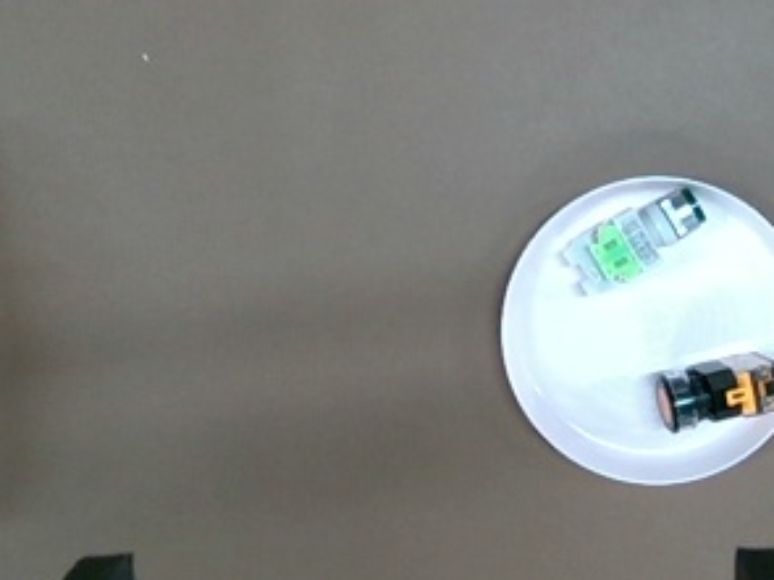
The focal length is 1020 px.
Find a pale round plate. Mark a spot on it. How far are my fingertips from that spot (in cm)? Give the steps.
Where the fingertips would meet: pixel (434, 570), depth ≈ 16.4 cm
Pale round plate: pixel (586, 355), depth ≈ 62.2 cm
Forward = object depth − fingertip depth = 62.2 − 16.4 = 45.8 cm
Right of the fingertips ≈ 6.2 cm
Down from the fingertips ≈ 3.5 cm
Total distance = √(forward² + right² + down²) = √(45.8² + 6.2² + 3.5²) = 46.4 cm
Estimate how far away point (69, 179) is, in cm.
63.0
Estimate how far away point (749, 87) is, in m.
0.613
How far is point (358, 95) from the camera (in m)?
0.621
